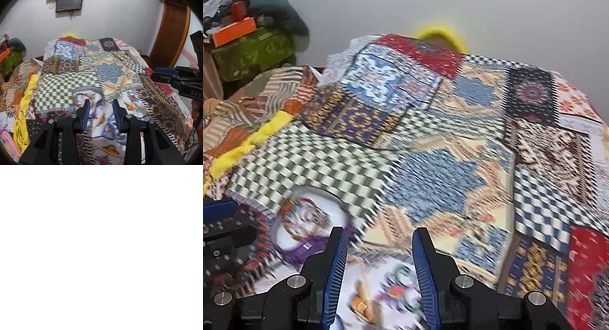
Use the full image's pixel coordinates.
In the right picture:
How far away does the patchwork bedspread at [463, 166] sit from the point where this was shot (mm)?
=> 350
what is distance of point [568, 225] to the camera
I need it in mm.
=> 270
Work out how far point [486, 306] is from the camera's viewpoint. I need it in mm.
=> 65
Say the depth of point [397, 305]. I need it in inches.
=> 7.7
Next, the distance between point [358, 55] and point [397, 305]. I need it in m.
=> 0.553
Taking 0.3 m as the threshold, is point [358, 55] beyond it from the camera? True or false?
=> True.
